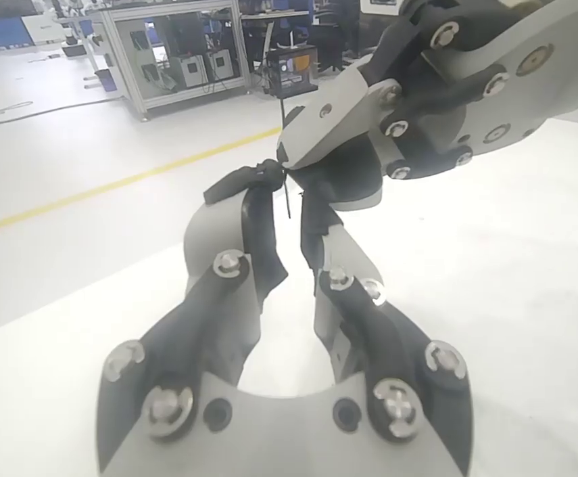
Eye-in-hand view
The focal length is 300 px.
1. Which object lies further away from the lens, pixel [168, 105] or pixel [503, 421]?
Pixel [168, 105]
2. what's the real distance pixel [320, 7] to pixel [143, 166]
2.87 metres
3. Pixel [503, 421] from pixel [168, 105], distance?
3.56 metres
